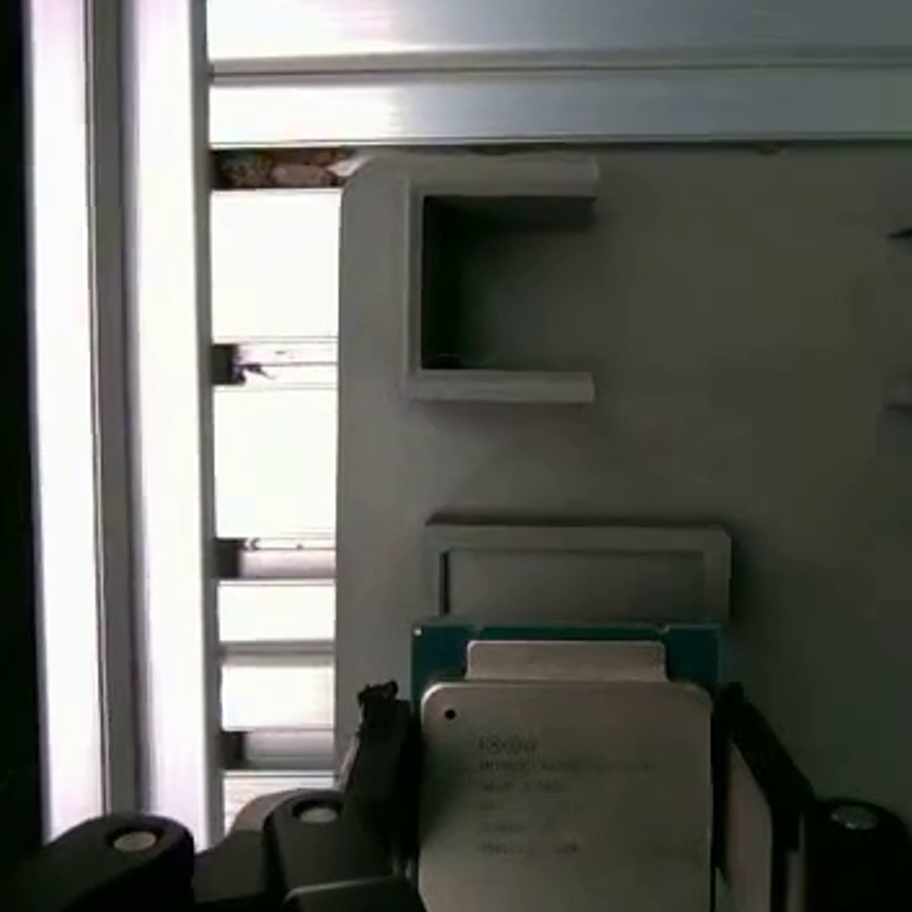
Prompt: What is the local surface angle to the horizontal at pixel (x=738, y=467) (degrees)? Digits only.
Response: 0

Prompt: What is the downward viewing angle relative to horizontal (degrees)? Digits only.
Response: 84

